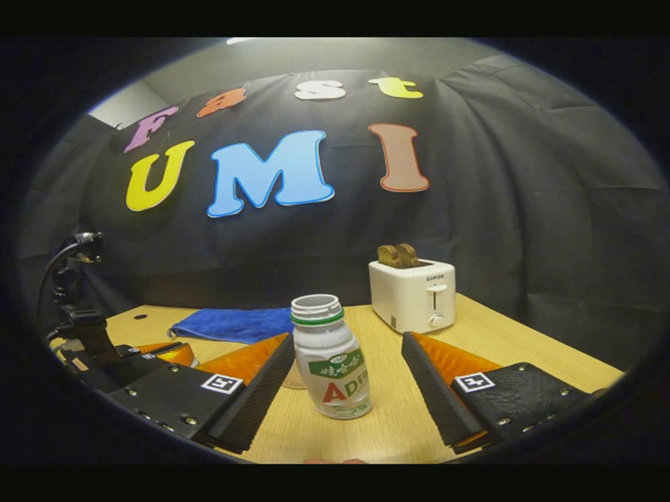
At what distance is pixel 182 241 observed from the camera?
1.971 ft

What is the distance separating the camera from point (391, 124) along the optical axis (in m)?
0.569

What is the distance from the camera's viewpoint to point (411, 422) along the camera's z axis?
0.159m

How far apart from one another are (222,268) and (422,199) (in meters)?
0.592

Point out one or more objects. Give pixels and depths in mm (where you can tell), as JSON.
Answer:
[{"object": "bench", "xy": [515, 348], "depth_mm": 244}, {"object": "water bottle", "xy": [331, 359]}]

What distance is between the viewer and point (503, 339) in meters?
0.284

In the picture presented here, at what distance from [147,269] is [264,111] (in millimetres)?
717

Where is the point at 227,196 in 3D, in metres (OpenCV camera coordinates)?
(-0.299, -0.180, 0.582)

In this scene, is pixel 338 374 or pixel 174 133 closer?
pixel 338 374

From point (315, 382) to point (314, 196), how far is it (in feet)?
1.639

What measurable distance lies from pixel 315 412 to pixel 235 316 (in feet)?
1.348

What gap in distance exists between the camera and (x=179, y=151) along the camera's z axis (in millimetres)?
587

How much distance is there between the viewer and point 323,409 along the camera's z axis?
0.574 feet

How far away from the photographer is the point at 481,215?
0.556 metres

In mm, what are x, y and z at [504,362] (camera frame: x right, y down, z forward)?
(247, 170, 221)

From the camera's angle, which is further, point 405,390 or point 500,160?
point 500,160

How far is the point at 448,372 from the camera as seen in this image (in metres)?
0.083

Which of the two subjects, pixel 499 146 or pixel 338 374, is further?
pixel 499 146
